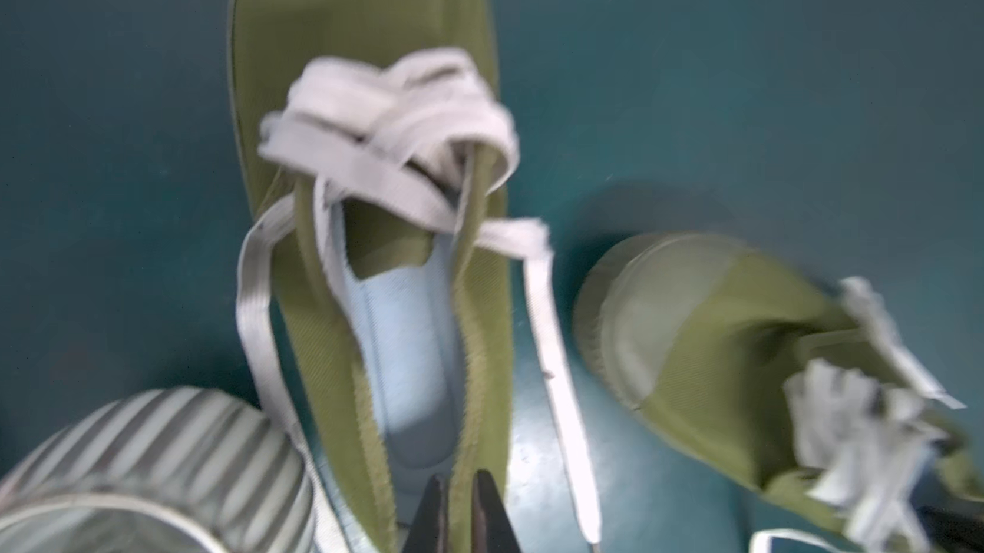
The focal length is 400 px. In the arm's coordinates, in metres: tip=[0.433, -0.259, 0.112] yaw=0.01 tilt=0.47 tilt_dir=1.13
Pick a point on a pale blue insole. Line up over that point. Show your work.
Pale blue insole: pixel (413, 366)
Where the gripper would land: (416, 386)
Error right in the picture ≈ -0.001 m
Error up in the picture ≈ 0.008 m
Picture right, in the arm's axes = (cos(yaw), sin(yaw)) = (cos(0.01), sin(0.01)) = (1.000, 0.010)
Picture up, in the arm's axes = (-sin(yaw), cos(yaw)) = (-0.010, 1.000)
Move = error right * picture right + error up * picture up = -0.001 * (1.000, 0.010) + 0.008 * (-0.010, 1.000) = (-0.001, 0.008) m
Target = tip + move = (0.433, -0.259) + (-0.001, 0.008) = (0.432, -0.251) m
Length of the move = sqrt((-0.001)^2 + 0.008^2) = 0.008 m
Lined up before the move (within 0.02 m)? 0.008 < 0.02, so yes
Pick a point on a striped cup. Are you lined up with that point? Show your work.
Striped cup: pixel (131, 486)
Where the gripper would land: (416, 386)
Error right in the picture ≈ -0.082 m
Error up in the picture ≈ -0.001 m
Picture right, in the arm's axes = (cos(yaw), sin(yaw)) = (cos(0.01), sin(0.01)) = (1.000, 0.010)
Picture up, in the arm's axes = (-sin(yaw), cos(yaw)) = (-0.010, 1.000)
Move = error right * picture right + error up * picture up = -0.082 * (1.000, 0.010) + (-0.001) * (-0.010, 1.000) = (-0.082, -0.002) m
Target = tip + move = (0.433, -0.259) + (-0.082, -0.002) = (0.351, -0.261) m
Length of the move = sqrt((-0.082)^2 + (-0.002)^2) = 0.082 m
Lined up (within 0.02 m)? 0.082 >= 0.02, so no
